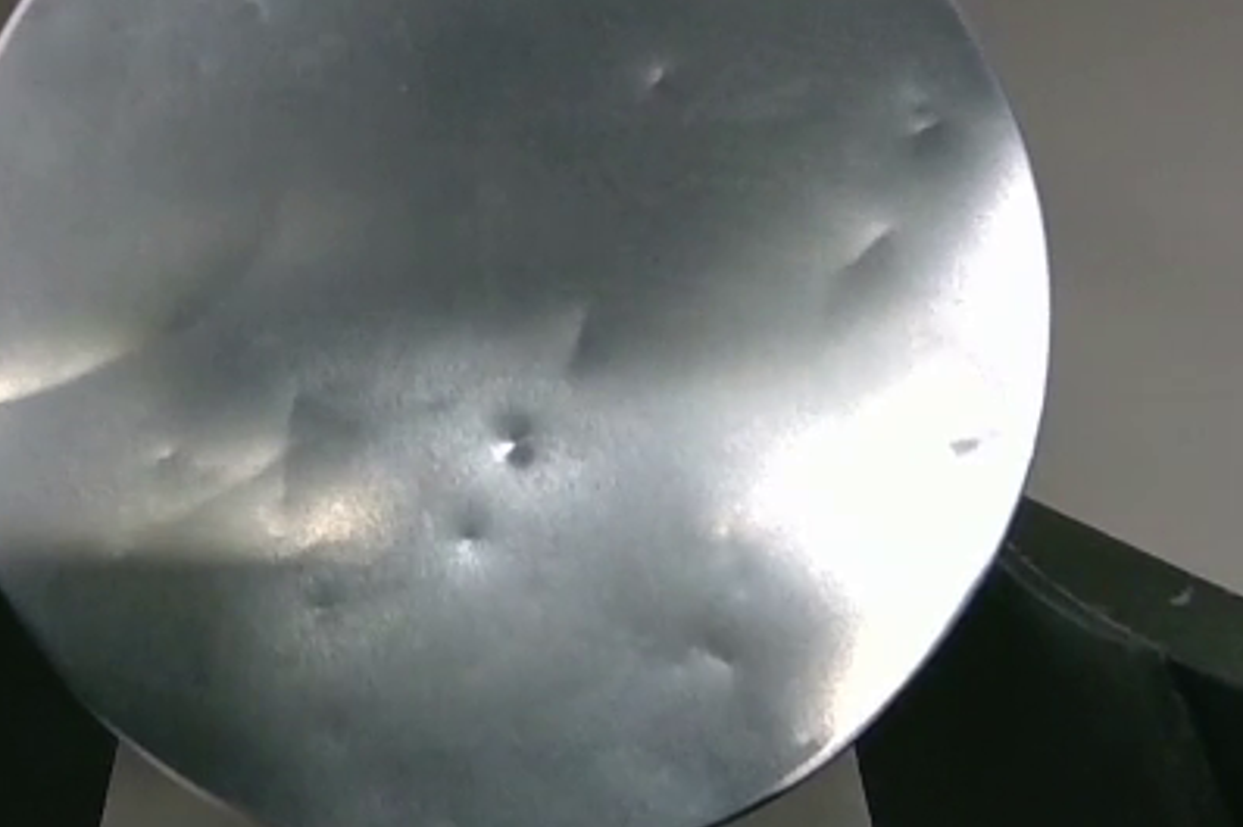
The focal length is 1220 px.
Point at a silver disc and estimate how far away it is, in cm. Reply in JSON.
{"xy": [491, 273], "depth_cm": 8.4}
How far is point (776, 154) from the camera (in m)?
0.085
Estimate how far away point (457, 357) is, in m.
0.083
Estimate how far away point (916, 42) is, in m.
0.087
